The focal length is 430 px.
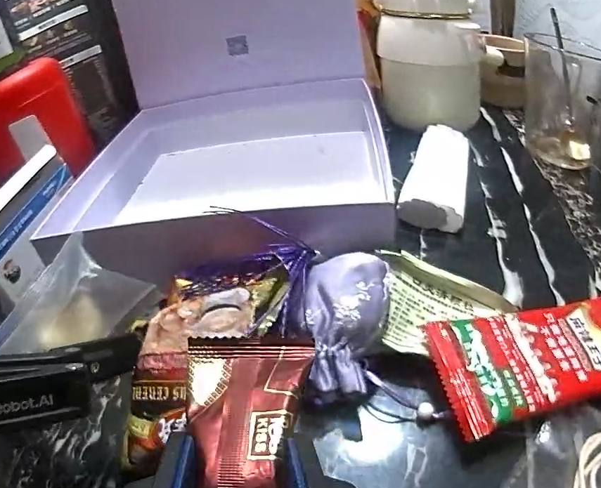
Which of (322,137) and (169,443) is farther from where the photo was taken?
(322,137)

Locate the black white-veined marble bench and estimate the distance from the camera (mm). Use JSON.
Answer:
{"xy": [495, 217], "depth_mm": 287}

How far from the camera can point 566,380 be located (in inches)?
6.37

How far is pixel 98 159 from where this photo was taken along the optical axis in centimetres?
32.4

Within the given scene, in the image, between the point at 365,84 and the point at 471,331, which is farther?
the point at 365,84

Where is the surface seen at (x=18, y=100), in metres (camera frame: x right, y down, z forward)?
(-0.210, -0.124, 0.273)

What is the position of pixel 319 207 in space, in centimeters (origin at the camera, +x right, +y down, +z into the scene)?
(0.9, -1.8, 21.3)

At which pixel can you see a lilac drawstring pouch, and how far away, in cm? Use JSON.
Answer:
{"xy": [341, 308], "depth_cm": 18.1}

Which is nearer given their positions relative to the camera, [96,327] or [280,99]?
[96,327]

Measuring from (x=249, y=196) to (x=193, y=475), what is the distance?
0.257m

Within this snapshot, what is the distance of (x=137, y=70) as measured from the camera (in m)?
0.386

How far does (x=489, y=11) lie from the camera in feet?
2.253

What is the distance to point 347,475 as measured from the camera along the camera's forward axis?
0.521 feet

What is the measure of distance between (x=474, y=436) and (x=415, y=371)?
51 mm

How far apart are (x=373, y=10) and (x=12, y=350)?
40.2cm

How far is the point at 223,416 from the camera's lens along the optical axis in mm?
117

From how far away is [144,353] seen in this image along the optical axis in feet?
0.531

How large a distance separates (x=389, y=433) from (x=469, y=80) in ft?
1.031

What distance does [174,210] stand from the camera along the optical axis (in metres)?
0.338
